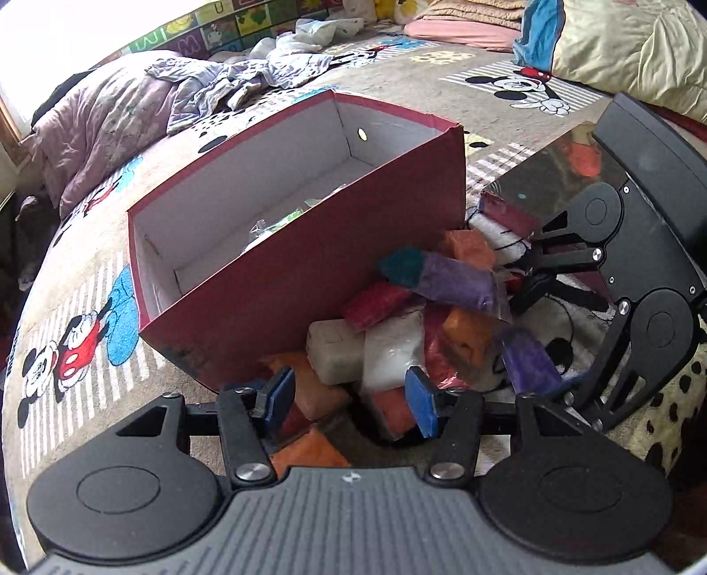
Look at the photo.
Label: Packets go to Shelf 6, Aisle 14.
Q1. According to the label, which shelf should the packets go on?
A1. Shelf 6

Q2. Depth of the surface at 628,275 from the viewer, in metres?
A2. In this image, the depth of the surface at 628,275 is roughly 0.136 meters.

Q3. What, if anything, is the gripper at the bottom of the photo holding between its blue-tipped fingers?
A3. It isn't holding anything; its fingers are open.

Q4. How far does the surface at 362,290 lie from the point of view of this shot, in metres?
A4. Looking through the camera, the surface at 362,290 is about 0.259 meters away.

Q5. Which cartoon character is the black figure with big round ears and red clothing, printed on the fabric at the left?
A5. It is Mickey Mouse.

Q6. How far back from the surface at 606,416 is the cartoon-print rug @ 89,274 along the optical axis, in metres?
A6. The cartoon-print rug @ 89,274 is more remote from the camera than the surface at 606,416 by 0.324 meters.

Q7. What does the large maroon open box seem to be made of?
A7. It seems to be made of cardboard.

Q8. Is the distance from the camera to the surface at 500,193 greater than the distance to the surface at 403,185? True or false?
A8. true

